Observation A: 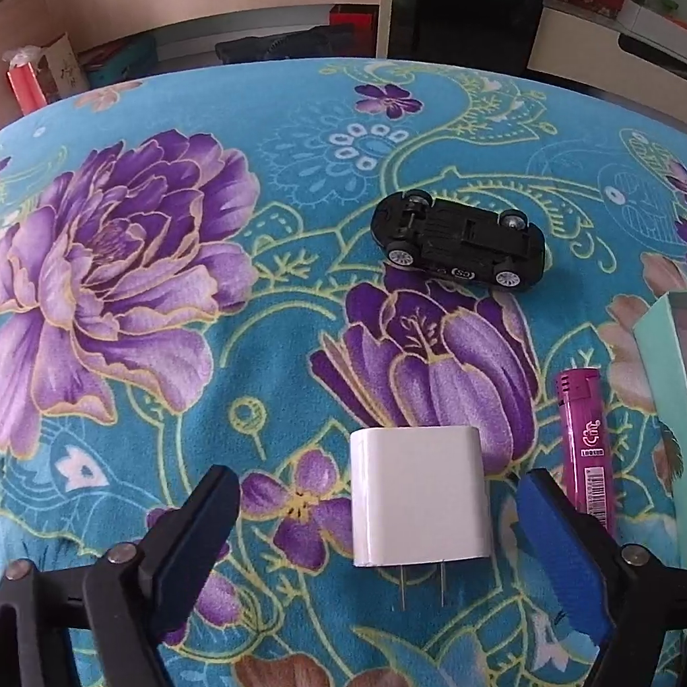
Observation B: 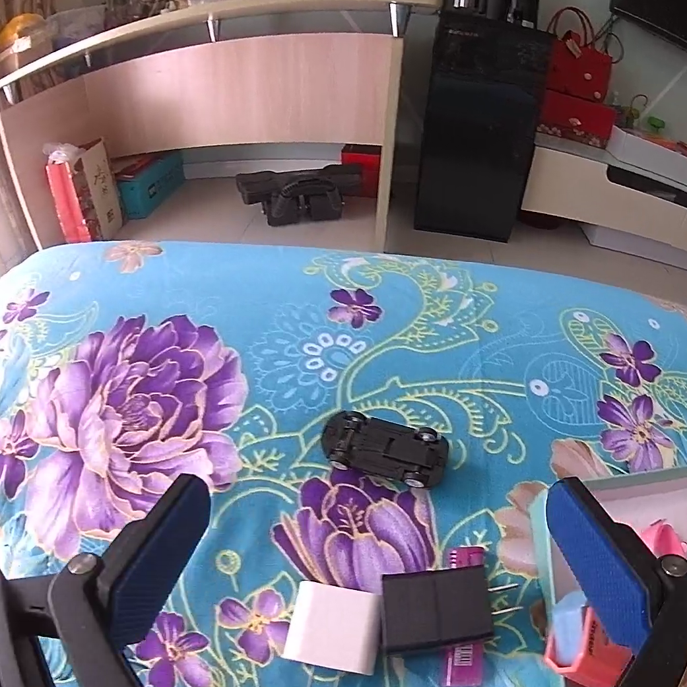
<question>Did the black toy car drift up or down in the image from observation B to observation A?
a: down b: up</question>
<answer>b</answer>
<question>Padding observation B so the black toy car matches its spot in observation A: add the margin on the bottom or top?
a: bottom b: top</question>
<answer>a</answer>
